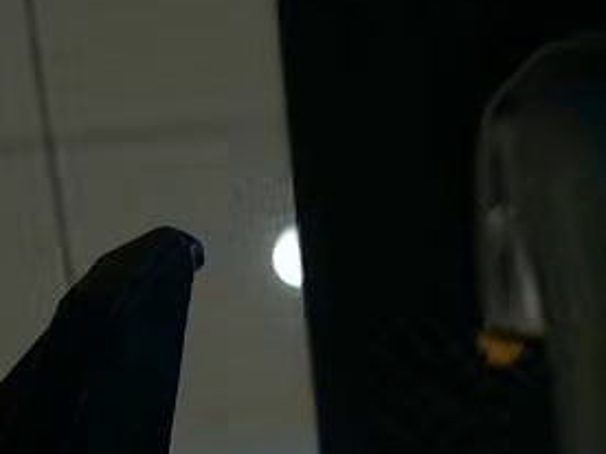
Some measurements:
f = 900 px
quick q: the point at x=143, y=242 farther from cam than the point at x=352, y=244? -> nope
Give me the depth of the point at x=159, y=413. Report lengths in centimetres. Answer in a sentence. -> In camera coordinates, the point at x=159, y=413 has a depth of 9.8cm.
From the point at x=159, y=413, how far is the point at x=102, y=266? Report lengths in centimetres. Tell me briefly. -> Straight-line distance, the point at x=159, y=413 to the point at x=102, y=266: 1.7cm.
which of the point at x=374, y=106 and the point at x=102, y=266 does the camera see from farther away
Answer in a sentence. -> Ranking the point at x=374, y=106 and the point at x=102, y=266 by depth, the farther comes out as the point at x=374, y=106.
Can you measure the point at x=352, y=244 to the point at x=457, y=301? Report lengths in centimetres. Answer in a sentence. -> As the crow flies, the point at x=352, y=244 to the point at x=457, y=301 is 6.9cm.
I'm wondering how far the point at x=339, y=325 is from the point at x=143, y=242. Report lengths in centimetres. Answer in a sentence. -> The real-world distance between the point at x=143, y=242 and the point at x=339, y=325 is approximately 44.5cm.
Let me know the depth of the point at x=339, y=325. Report lengths in centimetres. Answer in a sentence. -> The range from the camera to the point at x=339, y=325 is 54.1cm.
Is the point at x=457, y=301 more distant from the camera than 41cm? -> yep
